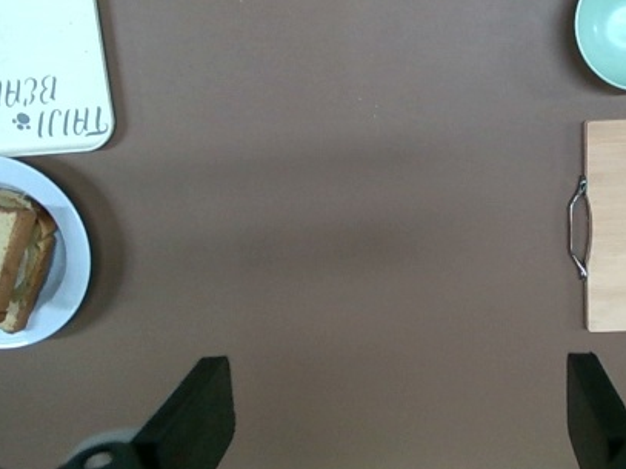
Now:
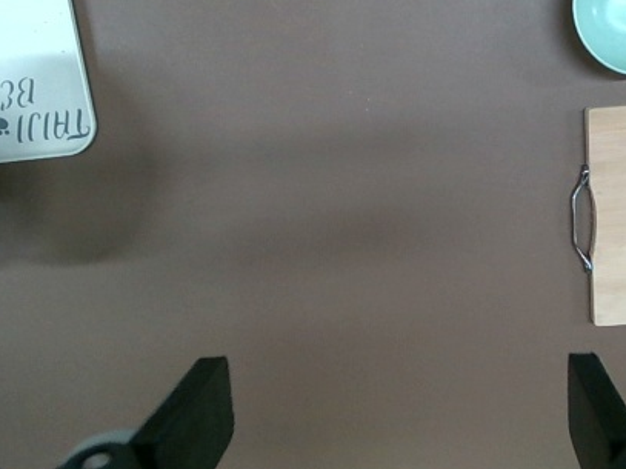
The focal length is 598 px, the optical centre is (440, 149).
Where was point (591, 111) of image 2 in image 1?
[590, 124]
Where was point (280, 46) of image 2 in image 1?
[294, 53]
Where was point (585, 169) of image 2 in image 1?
[582, 180]
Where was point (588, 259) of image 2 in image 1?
[583, 266]
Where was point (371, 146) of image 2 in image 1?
[378, 151]
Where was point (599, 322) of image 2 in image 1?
[592, 328]
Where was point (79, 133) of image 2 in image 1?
[97, 130]
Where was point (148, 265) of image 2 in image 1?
[158, 260]
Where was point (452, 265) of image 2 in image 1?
[453, 268]
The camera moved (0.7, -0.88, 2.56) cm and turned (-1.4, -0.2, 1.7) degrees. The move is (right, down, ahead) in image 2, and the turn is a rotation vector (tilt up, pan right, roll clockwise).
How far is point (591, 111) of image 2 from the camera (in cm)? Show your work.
Match in image 1: (590, 124)
Lens distortion: small
Corrected for the turn = (590, 124) rotated by (1.4, 0.2, -1.7) degrees = (591, 105)
Disparity in y = 105 - 111 = -6 px, too small to triangulate
Estimated depth ≈ 60.3 cm
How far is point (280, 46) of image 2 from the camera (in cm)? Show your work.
Match in image 1: (294, 53)
Lens distortion: small
Corrected for the turn = (294, 53) rotated by (1.4, 0.2, -1.7) degrees = (293, 42)
Disparity in x = 293 - 280 = 13 px
Pixels from centre = 293 - 440 = -147 px
Depth = (focal length × move right - pixels from centre × move ahead) / disparity = (598 × 0.7 - (-147) × 2.56) / 13 = (418.6 - (-376.32)) / 13 = 794.92 / 13 = 61.1 cm
